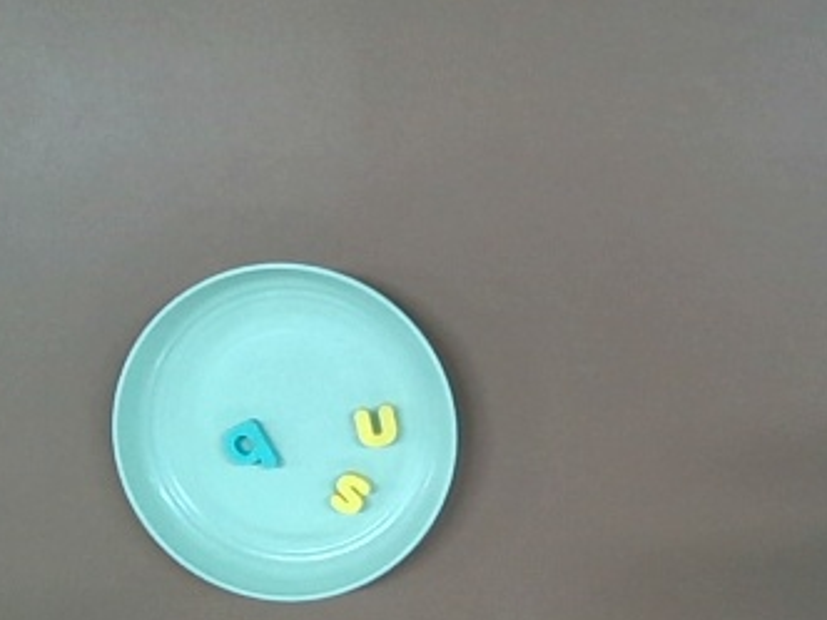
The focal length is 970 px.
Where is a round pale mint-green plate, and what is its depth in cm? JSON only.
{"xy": [292, 349], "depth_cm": 56.6}
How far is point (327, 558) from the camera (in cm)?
57.6
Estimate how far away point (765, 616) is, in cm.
59.1
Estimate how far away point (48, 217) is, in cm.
56.0
